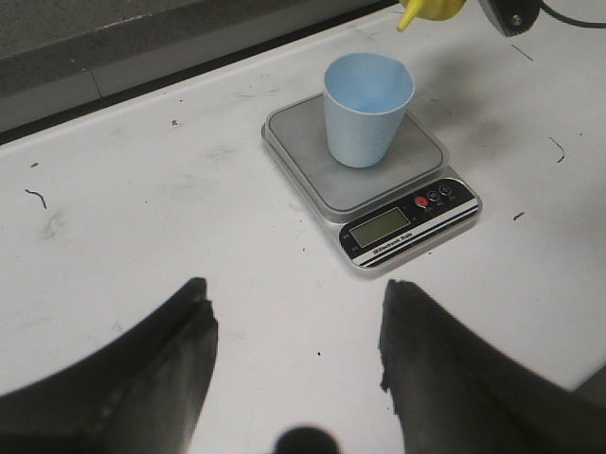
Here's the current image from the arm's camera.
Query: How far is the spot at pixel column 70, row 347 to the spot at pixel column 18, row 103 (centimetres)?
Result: I'd say 26.1 centimetres.
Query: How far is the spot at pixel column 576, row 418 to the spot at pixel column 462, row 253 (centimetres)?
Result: I'd say 38.3 centimetres.
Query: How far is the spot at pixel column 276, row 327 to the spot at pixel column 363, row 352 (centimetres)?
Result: I'd say 7.3 centimetres.
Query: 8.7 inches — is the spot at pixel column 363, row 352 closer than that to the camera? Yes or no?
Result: no
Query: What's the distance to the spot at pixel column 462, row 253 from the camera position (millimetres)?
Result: I'd say 431 millimetres.
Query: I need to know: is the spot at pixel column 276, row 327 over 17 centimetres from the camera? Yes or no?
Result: yes
